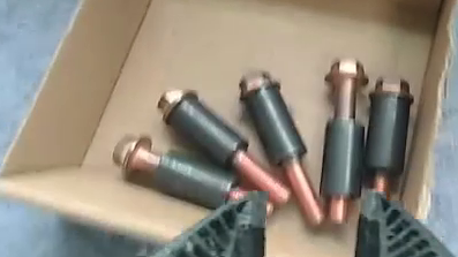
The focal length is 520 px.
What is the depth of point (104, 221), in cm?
18.4
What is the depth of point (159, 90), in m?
0.258
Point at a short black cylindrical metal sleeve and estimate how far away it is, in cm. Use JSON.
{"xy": [342, 178], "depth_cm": 22.2}
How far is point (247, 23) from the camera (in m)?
0.269
